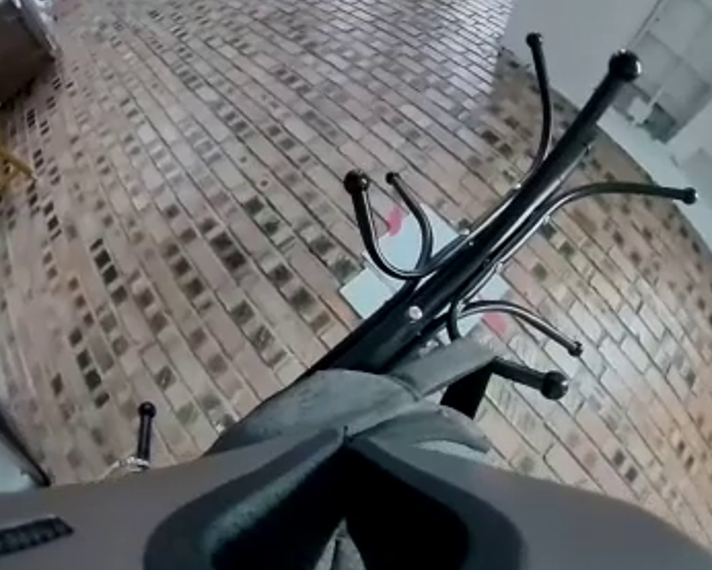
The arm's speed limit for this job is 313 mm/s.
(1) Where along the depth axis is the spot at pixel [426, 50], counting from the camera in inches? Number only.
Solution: 37.2
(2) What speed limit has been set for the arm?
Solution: The arm's speed limit is 313 mm/s.
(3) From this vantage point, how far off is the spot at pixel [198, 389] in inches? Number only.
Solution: 24.4
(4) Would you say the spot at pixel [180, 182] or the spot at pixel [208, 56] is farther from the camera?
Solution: spot at pixel [208, 56]
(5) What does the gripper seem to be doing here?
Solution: It seems to be reaching toward or handling a grey item by the black rack with curved hooks.
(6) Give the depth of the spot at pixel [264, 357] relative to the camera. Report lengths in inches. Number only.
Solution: 25.4
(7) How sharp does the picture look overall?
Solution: Somewhat soft and blurry
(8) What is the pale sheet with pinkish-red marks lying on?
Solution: It is lying on the brick-patterned floor, beneath the black rack.
